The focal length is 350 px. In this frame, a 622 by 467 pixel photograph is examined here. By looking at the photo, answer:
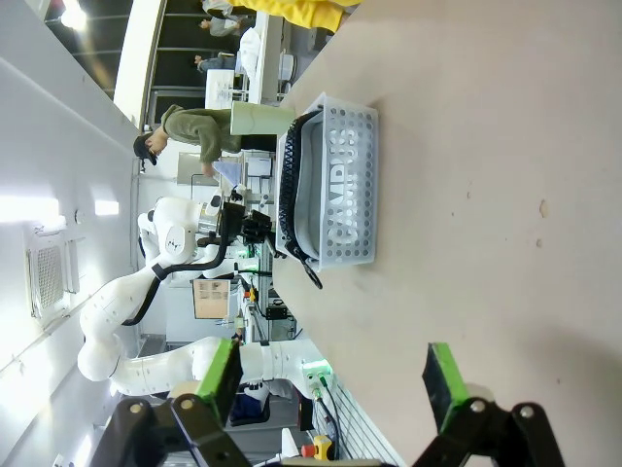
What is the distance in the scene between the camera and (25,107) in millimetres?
1771

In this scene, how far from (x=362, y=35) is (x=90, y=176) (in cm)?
363.2

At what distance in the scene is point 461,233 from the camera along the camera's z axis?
0.28 m

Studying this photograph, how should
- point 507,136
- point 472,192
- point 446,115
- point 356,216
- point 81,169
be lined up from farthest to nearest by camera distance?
1. point 81,169
2. point 356,216
3. point 446,115
4. point 472,192
5. point 507,136

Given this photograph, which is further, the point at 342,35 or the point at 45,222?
the point at 45,222

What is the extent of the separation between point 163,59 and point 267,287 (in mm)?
4087

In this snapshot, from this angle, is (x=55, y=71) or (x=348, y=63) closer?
(x=348, y=63)

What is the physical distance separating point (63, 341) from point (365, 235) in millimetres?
3120

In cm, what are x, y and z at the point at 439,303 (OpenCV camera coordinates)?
(11.6, 5.7, 30.3)

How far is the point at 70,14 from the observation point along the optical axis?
2.88 m

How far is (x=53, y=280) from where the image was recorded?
2.35 m

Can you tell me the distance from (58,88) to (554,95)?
3.25 m

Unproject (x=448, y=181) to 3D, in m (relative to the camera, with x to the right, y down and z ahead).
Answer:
(0.121, -0.052, 0.292)

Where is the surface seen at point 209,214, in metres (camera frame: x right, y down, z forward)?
(-0.274, -0.069, 0.912)

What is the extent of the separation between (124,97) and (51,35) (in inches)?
95.36

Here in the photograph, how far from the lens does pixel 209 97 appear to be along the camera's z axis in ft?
12.15

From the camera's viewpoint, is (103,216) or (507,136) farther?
(103,216)

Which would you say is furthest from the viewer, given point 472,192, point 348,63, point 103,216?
point 103,216

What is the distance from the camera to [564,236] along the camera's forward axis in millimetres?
176

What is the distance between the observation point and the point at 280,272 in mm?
1032

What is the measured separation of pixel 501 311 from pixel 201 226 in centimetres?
82.4

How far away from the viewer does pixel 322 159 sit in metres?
0.44

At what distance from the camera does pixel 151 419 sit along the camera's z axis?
0.09m
